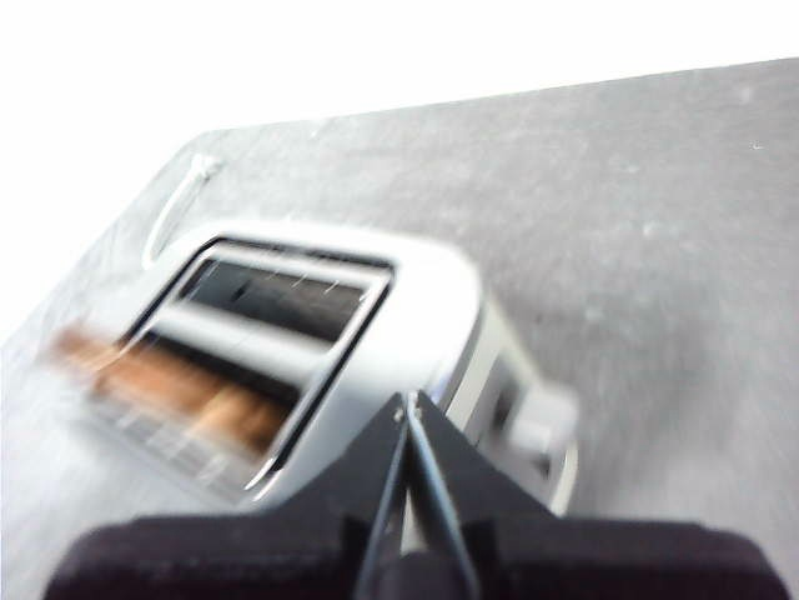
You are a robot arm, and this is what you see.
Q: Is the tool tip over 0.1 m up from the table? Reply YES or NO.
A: YES
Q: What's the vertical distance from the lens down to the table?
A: About 0.340 m
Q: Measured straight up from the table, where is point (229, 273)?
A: About 0.173 m
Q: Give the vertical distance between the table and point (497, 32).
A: About 0.066 m
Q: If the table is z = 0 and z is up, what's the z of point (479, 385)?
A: About 0.157 m
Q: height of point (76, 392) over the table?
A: About 0.179 m
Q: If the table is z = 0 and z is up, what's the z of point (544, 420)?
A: About 0.132 m
